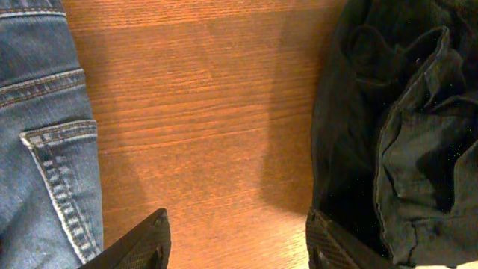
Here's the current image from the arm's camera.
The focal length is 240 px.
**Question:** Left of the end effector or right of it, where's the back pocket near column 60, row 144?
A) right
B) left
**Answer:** B) left

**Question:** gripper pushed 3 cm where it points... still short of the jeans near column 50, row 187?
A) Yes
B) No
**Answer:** A) Yes

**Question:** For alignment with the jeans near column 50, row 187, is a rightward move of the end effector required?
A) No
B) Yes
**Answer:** A) No

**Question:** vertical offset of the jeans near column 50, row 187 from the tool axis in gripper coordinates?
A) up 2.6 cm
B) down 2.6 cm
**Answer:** B) down 2.6 cm

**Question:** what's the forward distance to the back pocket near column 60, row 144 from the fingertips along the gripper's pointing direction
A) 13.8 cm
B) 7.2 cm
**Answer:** B) 7.2 cm

